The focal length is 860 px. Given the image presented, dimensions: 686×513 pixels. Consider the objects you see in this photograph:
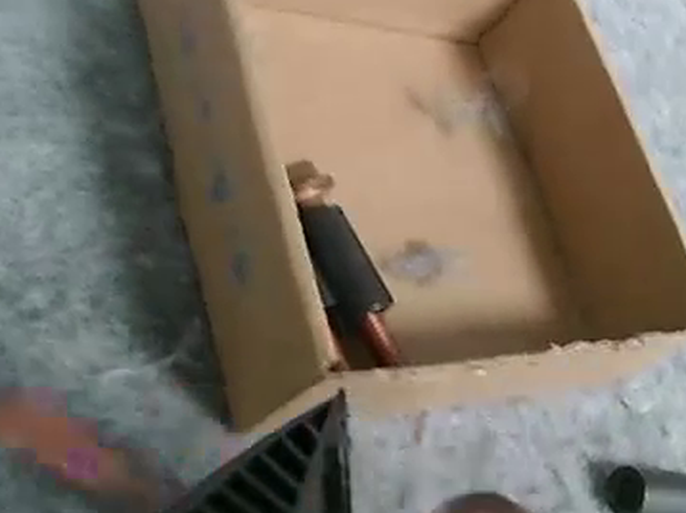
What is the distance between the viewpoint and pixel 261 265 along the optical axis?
217 mm

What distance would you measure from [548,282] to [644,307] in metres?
0.04

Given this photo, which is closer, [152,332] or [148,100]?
[152,332]

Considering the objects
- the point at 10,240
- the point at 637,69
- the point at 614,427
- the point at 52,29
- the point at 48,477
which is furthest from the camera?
the point at 637,69

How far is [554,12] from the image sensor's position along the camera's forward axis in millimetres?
335

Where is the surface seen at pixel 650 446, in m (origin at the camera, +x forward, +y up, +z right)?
(0.310, -0.070, 0.114)

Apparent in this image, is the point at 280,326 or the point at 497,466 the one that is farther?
the point at 497,466

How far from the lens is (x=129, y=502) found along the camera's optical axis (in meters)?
0.21

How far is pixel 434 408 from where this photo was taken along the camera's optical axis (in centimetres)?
26.9

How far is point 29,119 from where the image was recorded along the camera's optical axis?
9.91 inches

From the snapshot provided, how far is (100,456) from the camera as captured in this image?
213 millimetres

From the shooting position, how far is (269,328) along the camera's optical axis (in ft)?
0.70

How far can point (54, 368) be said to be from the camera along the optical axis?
219 mm

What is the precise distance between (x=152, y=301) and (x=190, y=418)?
35 mm

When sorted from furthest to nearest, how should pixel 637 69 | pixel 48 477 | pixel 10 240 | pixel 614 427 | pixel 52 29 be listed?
pixel 637 69 > pixel 614 427 > pixel 52 29 > pixel 10 240 > pixel 48 477

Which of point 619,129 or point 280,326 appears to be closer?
point 280,326

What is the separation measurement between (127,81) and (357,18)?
0.10 meters

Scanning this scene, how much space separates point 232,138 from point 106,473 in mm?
90

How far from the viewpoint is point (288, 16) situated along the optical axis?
0.32 metres

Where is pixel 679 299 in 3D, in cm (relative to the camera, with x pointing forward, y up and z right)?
(28.7, -1.5, 11.4)

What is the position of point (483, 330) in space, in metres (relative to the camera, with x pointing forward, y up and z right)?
(0.295, -0.025, 0.049)

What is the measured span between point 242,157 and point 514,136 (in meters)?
0.16

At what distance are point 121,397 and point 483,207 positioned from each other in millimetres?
160
